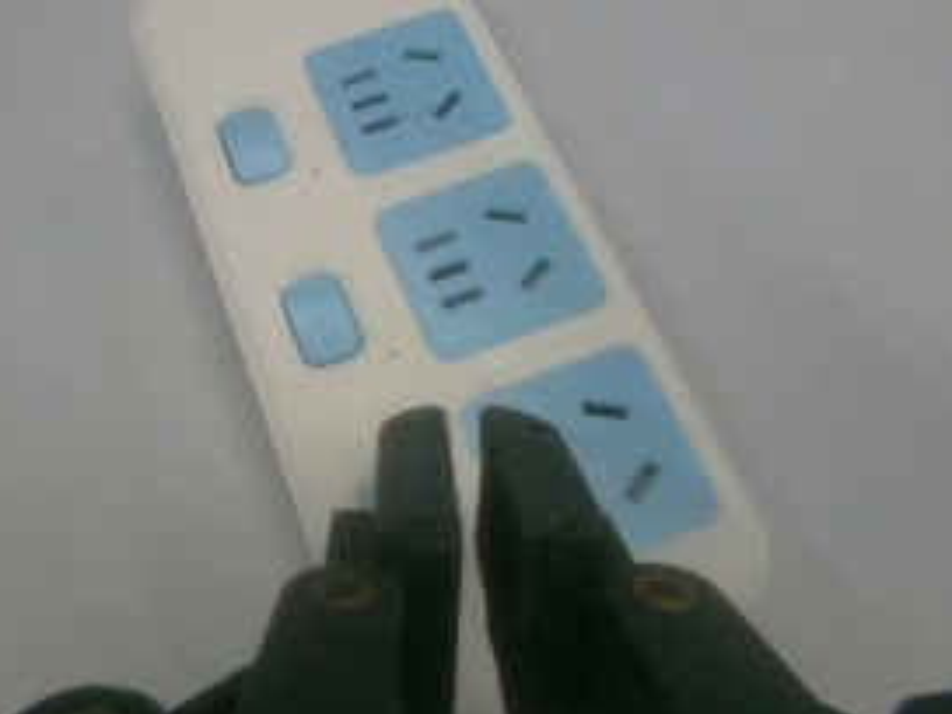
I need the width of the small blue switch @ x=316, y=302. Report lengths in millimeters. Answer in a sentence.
The real width of the small blue switch @ x=316, y=302 is roughly 11 millimeters.
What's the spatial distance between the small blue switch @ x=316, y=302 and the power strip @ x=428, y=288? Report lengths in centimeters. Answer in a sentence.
Taking depth into account, the small blue switch @ x=316, y=302 and the power strip @ x=428, y=288 are 2.1 centimeters apart.
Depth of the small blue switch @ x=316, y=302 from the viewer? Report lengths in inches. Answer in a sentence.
In this image, the depth of the small blue switch @ x=316, y=302 is roughly 5.5 inches.
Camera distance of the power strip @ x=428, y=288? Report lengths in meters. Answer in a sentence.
The power strip @ x=428, y=288 sits 0.140 meters from the camera.
